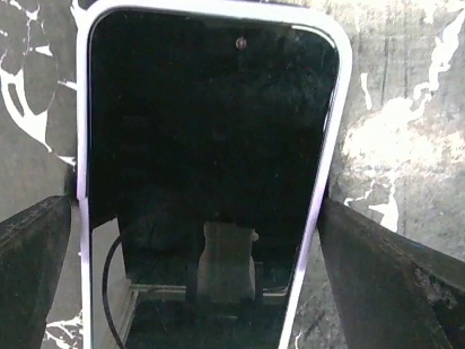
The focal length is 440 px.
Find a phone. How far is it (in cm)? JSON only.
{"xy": [211, 99], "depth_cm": 12.6}
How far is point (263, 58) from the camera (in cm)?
12.0
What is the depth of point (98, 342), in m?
0.172
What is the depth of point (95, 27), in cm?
12.0
